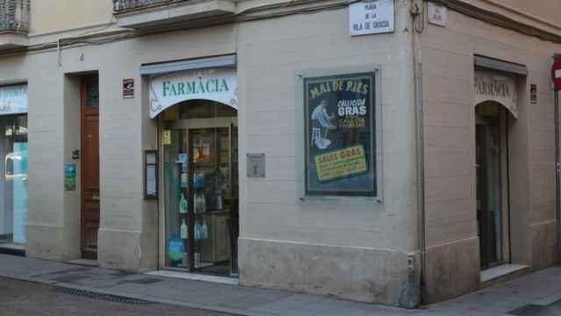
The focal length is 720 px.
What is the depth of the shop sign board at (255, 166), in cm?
1045.3
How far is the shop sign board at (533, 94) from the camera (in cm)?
1221.1
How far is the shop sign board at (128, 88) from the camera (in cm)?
1207.8
